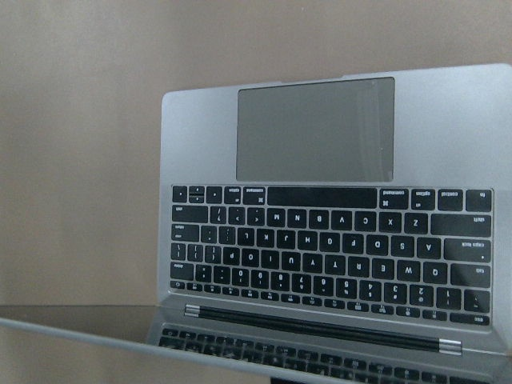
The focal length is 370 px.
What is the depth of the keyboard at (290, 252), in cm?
32.2
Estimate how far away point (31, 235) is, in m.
0.446
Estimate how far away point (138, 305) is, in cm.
39.2
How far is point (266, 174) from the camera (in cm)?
33.5
